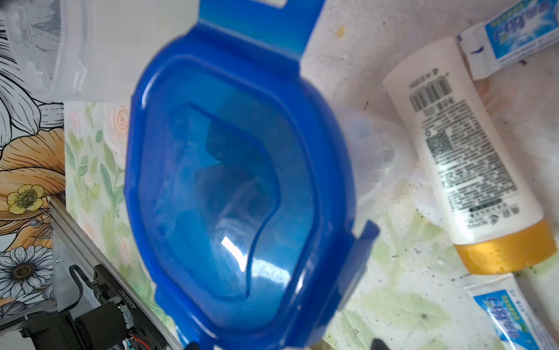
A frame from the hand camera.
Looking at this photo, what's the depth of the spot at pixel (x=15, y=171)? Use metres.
It's 0.513 metres away.
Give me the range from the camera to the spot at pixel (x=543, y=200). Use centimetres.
14.5 centimetres, roughly.
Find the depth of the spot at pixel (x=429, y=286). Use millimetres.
Roughly 182 millimetres from the viewpoint.
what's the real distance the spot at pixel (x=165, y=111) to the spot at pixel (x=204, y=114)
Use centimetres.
Looks like 1.5 centimetres.
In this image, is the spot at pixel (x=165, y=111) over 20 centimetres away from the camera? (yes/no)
No
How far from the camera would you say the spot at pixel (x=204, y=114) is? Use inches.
3.1 inches, roughly.
